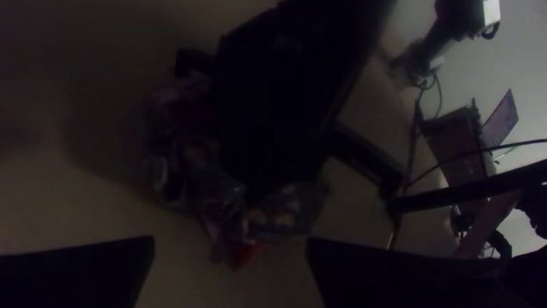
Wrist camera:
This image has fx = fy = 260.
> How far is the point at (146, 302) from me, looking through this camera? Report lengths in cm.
Somewhere near 18.4 cm.
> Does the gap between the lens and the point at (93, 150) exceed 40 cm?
no
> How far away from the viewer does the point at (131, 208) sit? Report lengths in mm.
Depth: 204 mm.
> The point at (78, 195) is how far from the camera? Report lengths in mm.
I'd estimate 181 mm.
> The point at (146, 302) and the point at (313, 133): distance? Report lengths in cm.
~19.9 cm
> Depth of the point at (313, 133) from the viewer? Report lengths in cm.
Somewhere near 13.6 cm.
